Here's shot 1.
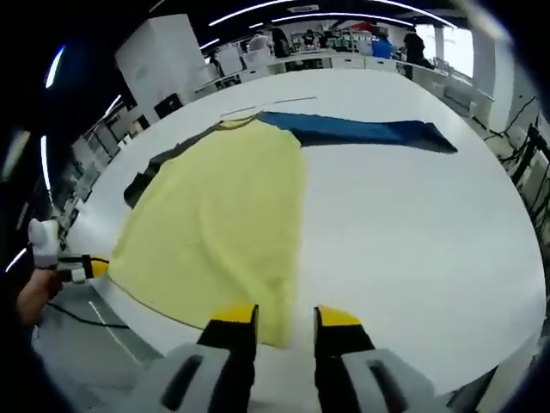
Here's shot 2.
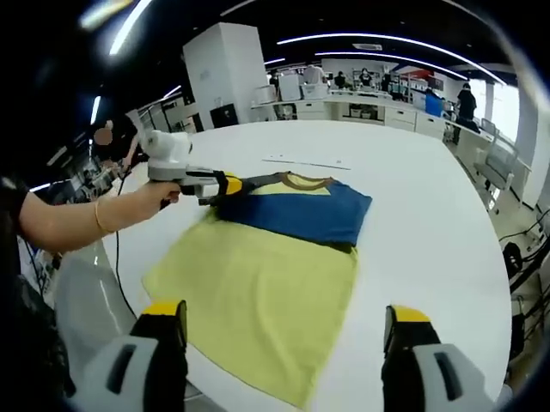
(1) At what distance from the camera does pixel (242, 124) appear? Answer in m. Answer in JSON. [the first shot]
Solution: {"estimate_m": 0.365}
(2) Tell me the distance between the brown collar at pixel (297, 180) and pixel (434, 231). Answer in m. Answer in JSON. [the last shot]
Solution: {"estimate_m": 0.339}
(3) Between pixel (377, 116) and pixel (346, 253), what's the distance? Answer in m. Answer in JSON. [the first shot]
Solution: {"estimate_m": 0.308}
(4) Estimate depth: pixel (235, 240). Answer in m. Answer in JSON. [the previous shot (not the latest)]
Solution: {"estimate_m": 0.191}
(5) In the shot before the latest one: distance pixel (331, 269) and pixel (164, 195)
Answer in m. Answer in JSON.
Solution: {"estimate_m": 0.314}
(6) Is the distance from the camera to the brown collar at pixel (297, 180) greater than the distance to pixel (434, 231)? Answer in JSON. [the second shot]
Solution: {"estimate": true}
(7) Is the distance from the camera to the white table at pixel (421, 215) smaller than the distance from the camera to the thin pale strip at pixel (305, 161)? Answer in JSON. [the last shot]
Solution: {"estimate": true}
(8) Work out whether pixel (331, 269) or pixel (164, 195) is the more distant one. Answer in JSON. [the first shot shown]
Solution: {"estimate": "pixel (164, 195)"}
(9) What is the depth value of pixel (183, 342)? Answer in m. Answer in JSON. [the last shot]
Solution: {"estimate_m": 0.069}
